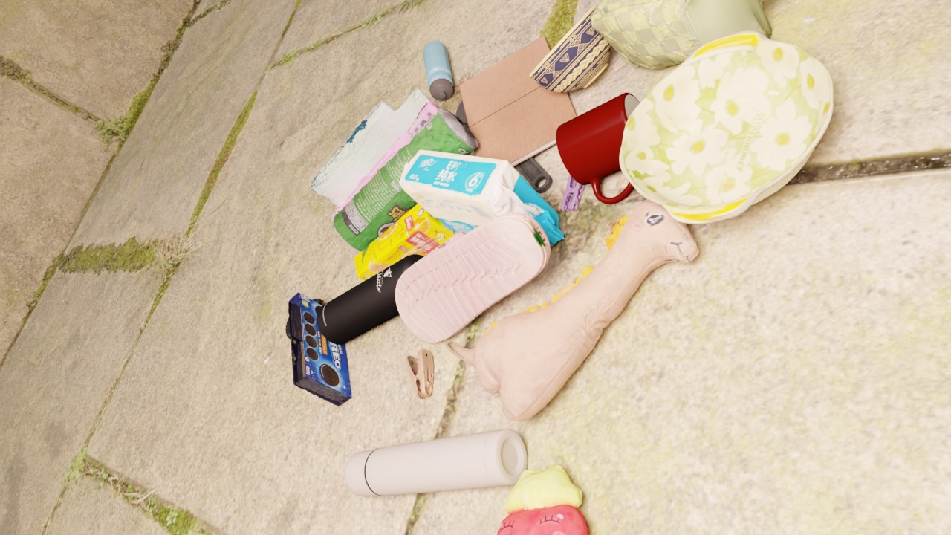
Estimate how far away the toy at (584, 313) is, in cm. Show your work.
Edge pixels: (481, 386), (684, 224)
Real size across the line of sight ≈ 26.2 cm
Apparent size = sqrt((684 - 481)^2 + (386 - 224)^2) = 260 px
Focal length ≈ 680 px
Distance = focal length * real size / apparent size = 680 * 26.2 / 260 = 68.5 cm
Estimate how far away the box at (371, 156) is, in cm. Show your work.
Edge pixels: (321, 195), (423, 93)
Real size across the line of sight ≈ 21.8 cm
Apparent size = sqrt((423 - 321)^2 + (195 - 93)^2) = 144 px
Distance = focal length * real size / apparent size = 680 * 21.8 / 144 = 102.9 cm
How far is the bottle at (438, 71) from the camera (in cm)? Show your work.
Edge pixels: (433, 41), (443, 101)
Real size across the line of sight ≈ 9.8 cm
Apparent size = sqrt((443 - 433)^2 + (101 - 41)^2) = 61 px
Distance = focal length * real size / apparent size = 680 * 9.8 / 61 = 109.2 cm
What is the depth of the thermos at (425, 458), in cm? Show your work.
Edge pixels: (344, 471), (527, 456)
Real size across the line of sight ≈ 19.2 cm
Apparent size = sqrt((527 - 344)^2 + (471 - 456)^2) = 184 px
Distance = focal length * real size / apparent size = 680 * 19.2 / 184 = 71.0 cm
